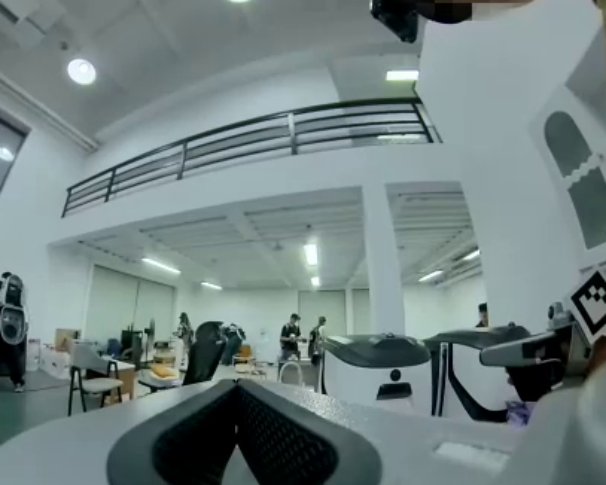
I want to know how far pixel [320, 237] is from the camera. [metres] Depth: 4.07 m.
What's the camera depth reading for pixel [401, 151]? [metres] Roughly 2.30 m from the viewpoint.
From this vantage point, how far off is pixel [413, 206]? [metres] Roughly 3.17 m from the viewpoint.
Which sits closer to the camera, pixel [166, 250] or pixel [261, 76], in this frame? That would be pixel [261, 76].
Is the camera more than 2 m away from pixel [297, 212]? Yes
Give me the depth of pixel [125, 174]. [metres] 3.05 m or so.
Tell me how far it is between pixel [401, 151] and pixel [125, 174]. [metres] Straight line: 4.07 m.
